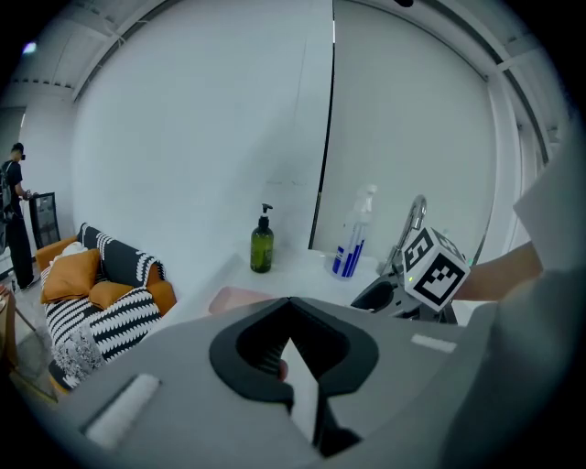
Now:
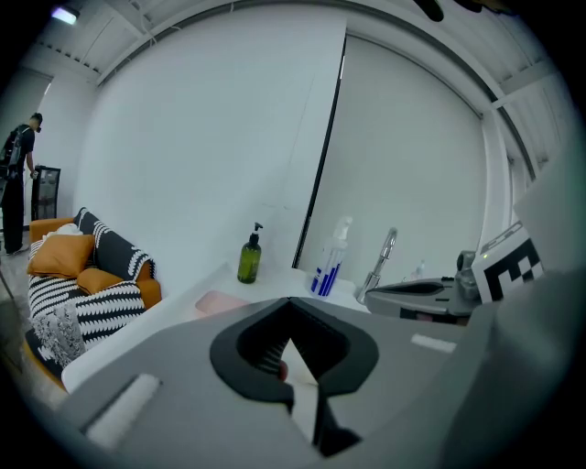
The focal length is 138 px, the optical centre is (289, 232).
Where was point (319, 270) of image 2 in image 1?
[340, 249]
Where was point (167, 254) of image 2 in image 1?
[172, 252]
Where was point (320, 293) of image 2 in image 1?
[344, 274]
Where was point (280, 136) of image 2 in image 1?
[278, 105]
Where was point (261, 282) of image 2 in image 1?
[277, 269]
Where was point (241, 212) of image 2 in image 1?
[245, 195]
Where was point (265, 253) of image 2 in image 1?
[277, 236]
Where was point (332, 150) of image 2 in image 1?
[337, 117]
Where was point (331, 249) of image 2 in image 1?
[354, 224]
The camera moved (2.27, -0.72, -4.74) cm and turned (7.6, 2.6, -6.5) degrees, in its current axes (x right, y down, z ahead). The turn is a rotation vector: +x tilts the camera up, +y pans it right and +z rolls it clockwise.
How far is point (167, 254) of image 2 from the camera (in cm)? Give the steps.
In image 1: (172, 252)
Lens distortion: too large to triangulate
Depth by eye ≈ 50.7 cm
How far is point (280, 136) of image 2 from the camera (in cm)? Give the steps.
In image 1: (278, 105)
Lens distortion: too large to triangulate
Depth by eye ≈ 41.8 cm
